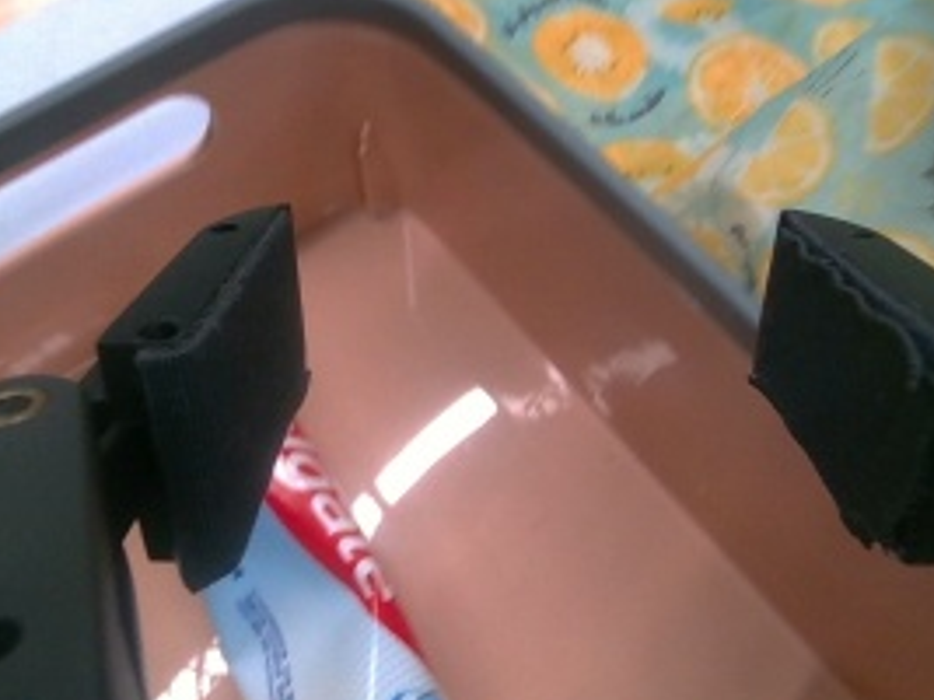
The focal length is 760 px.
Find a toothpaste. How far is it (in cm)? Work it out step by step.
Location: (330, 673)
Endpoints: (229, 659), (387, 584)
Apparent size = √((387 − 229)² + (659 − 584)²) = 175 px
True size ≈ 4.2 cm
Distance from the camera = focal length × true size ÷ apparent size = 760 × 4.2 ÷ 175 = 18.2 cm
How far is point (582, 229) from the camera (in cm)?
17.9
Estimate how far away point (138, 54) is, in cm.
17.9
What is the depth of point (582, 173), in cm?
16.8
